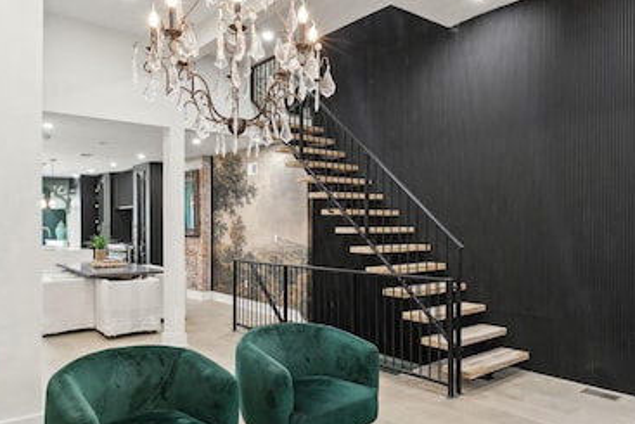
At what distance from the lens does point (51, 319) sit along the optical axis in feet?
21.6

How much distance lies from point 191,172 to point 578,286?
7.26 m

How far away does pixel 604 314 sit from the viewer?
4153 mm

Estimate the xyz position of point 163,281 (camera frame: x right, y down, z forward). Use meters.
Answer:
(-1.83, 0.84, 6.43)

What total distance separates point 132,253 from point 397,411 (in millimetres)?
9981

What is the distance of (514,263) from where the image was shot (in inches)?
190

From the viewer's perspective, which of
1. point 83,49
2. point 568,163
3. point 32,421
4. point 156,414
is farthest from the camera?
point 83,49

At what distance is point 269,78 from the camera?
735cm

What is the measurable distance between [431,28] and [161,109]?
3.11 meters

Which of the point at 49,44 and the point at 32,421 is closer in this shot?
the point at 32,421

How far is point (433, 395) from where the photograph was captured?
415 cm

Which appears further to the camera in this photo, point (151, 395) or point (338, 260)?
point (338, 260)

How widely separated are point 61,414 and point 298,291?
5.03 metres

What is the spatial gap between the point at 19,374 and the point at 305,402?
2.01 metres

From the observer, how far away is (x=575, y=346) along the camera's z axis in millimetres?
4338

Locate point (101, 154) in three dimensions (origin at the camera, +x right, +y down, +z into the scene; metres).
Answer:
(-3.98, -1.06, 10.08)

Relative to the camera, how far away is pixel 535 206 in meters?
4.69

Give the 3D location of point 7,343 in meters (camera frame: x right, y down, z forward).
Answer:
(-1.97, 0.85, 3.51)

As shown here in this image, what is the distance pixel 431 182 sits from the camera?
571cm

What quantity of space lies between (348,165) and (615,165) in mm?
3310

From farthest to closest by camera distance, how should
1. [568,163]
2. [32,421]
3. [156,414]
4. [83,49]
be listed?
[83,49] → [568,163] → [32,421] → [156,414]

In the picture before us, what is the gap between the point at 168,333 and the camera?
595 centimetres

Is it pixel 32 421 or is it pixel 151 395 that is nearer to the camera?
pixel 151 395
